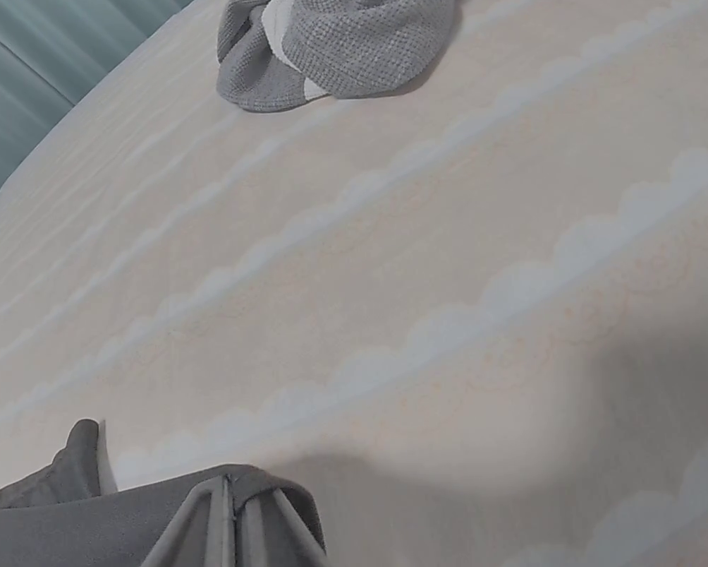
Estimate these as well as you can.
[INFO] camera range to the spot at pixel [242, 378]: 14.1 cm
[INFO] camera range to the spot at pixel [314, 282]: 15.2 cm
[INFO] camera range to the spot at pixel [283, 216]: 18.0 cm
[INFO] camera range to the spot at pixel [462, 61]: 18.8 cm
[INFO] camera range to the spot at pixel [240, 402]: 13.6 cm
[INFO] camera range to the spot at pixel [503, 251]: 13.0 cm
